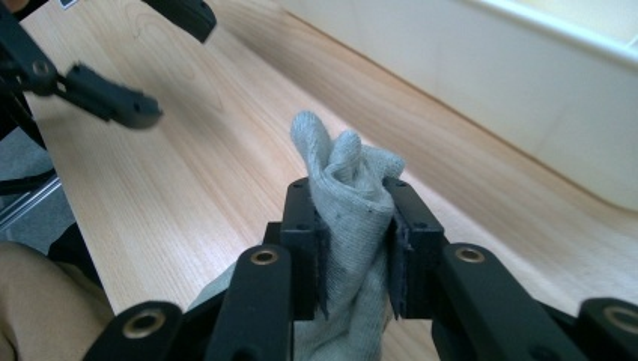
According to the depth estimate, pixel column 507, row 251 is 148 millimetres from the camera.
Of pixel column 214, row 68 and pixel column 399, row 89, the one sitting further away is pixel column 214, row 68.
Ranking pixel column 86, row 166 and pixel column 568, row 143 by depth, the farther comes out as pixel column 86, row 166.
